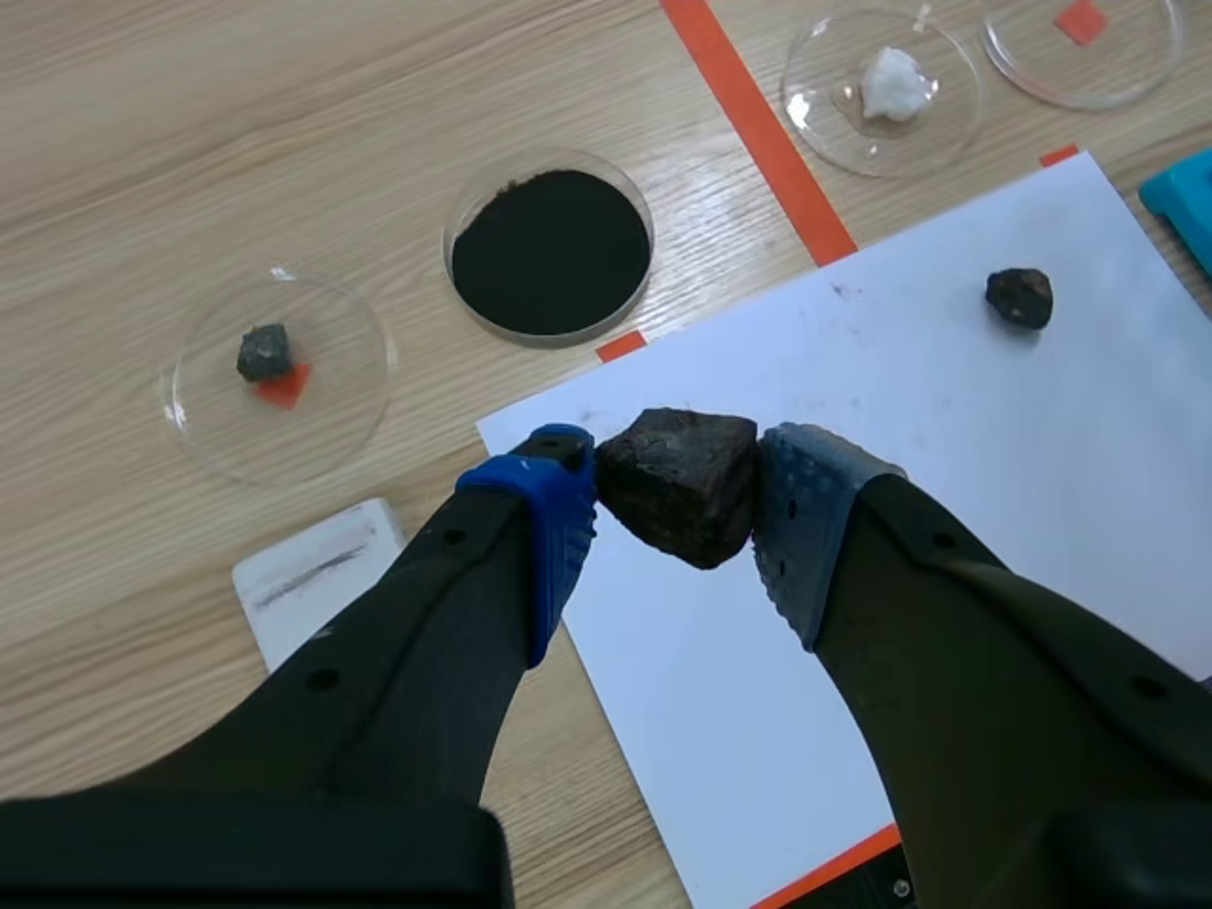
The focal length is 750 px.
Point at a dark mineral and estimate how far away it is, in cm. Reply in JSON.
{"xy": [677, 474], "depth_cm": 13.5}
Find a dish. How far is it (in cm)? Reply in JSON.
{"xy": [461, 214], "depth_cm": 32.4}
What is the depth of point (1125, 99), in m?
0.339
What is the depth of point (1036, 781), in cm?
7.8
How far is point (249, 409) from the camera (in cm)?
30.3
